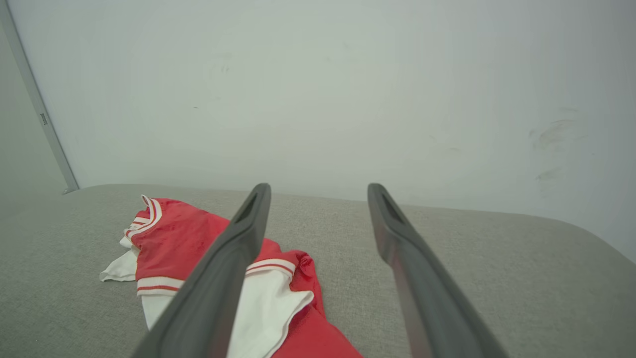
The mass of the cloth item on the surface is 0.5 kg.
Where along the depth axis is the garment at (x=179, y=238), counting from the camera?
284 millimeters.
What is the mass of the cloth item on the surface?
0.5 kg
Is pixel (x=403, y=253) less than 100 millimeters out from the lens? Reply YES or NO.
YES.
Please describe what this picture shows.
Two dark gripper fingers extend over a grey surface on which a crumpled red and white garment lies in front of a plain pale wall.
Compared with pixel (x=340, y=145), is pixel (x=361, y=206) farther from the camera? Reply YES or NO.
NO.
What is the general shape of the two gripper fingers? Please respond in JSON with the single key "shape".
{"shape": "elongated"}
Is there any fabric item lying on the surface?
Yes, there is.
